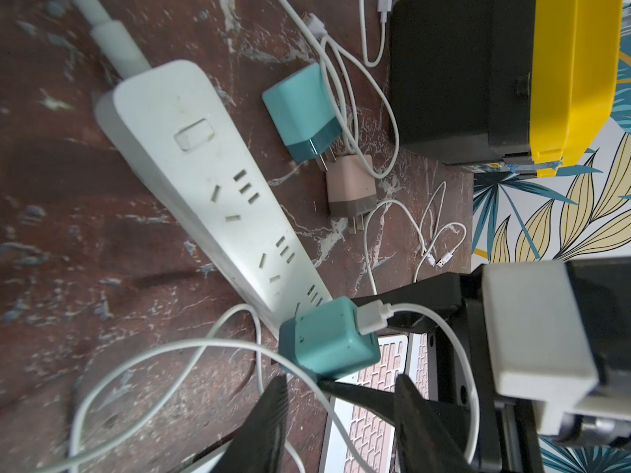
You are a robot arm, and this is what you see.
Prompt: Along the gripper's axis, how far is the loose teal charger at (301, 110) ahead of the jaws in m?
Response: 0.113

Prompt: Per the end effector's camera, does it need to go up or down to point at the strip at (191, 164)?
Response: up

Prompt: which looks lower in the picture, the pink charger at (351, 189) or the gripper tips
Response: the gripper tips

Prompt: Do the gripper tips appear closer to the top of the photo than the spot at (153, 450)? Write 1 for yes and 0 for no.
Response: 1

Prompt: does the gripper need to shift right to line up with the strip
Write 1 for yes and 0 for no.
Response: 0

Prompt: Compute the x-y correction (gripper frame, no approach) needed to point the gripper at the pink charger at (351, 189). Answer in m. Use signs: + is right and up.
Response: 0.009, 0.025

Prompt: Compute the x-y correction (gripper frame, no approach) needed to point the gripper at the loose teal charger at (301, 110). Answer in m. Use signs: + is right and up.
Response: -0.023, 0.079

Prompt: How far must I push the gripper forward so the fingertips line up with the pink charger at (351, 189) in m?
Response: 0.137

